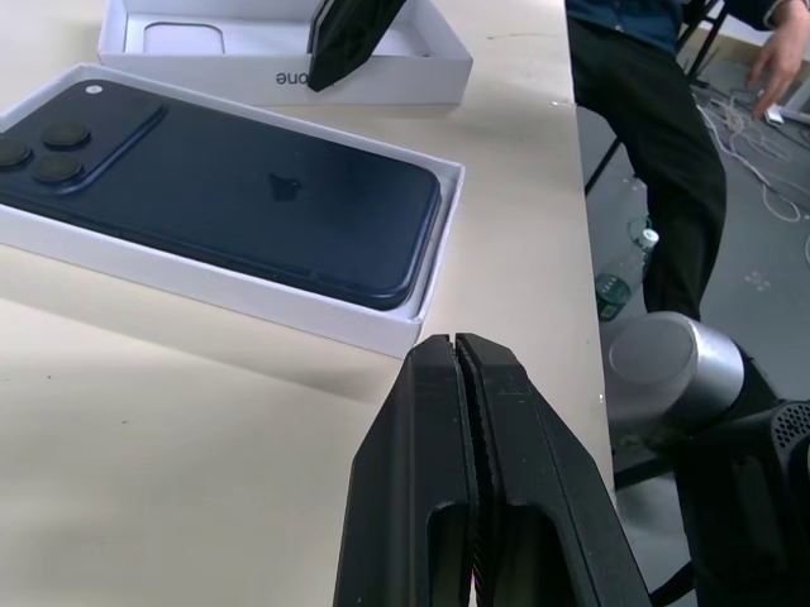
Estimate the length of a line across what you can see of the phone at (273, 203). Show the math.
True size ≈ 14.6 cm
Edge pixels: (8, 131), (427, 245)
Size in pixels = √((427 - 8)² + (245 - 131)²) = 434 px
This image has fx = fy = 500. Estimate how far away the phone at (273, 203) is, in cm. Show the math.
Distance from the camera = focal length × true size / size in pixels = 500 × 14.6 / 434 = 16.8 cm
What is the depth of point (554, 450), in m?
0.065
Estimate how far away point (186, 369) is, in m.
0.148
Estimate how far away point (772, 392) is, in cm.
32.4
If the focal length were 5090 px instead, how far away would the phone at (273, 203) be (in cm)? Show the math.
Distance from the camera = focal length × true size / size in pixels = 5090 × 14.6 / 434 = 171.2 cm
